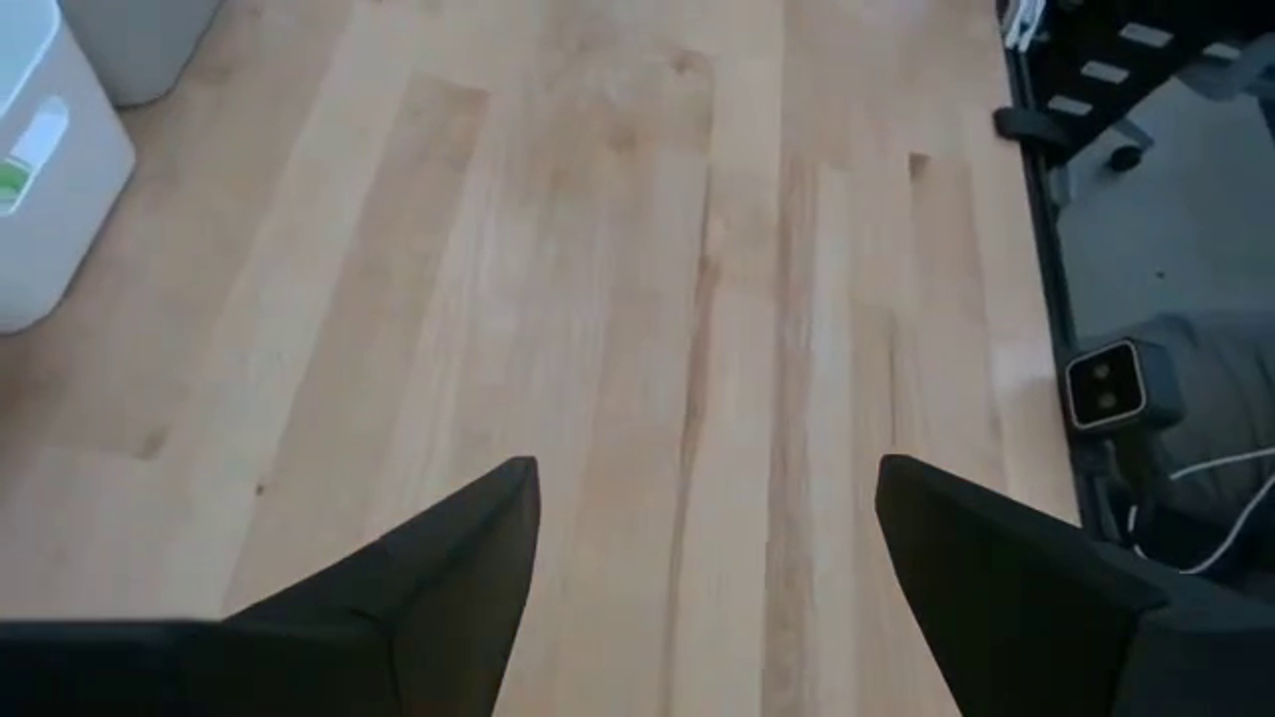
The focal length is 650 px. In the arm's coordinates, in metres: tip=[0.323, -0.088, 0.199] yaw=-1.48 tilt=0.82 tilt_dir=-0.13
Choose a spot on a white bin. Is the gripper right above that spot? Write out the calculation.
White bin: at (68, 158)
Where the gripper would land: (563, 597)
Error right in the image ≈ -0.231 m
Error up in the image ≈ 0.172 m
Image right, in the arm's axes = (cos(yaw), sin(yaw)) = (cos(-1.48), sin(-1.48)) = (0.091, -0.996)
Image up, in the arm's axes = (-sin(yaw), cos(yaw)) = (0.996, 0.091)
Move = error right × image right + error up × image up = -0.231 × (0.091, -0.996) + 0.172 × (0.996, 0.091) = (0.150, 0.246) m
Goal = tip + move = (0.323, -0.088) + (0.150, 0.246) = (0.473, 0.158) m
Distance to move = √(0.150² + 0.246²) = 0.288 m
Lined up (within 0.02 m)? 0.288 ≥ 0.02, so no
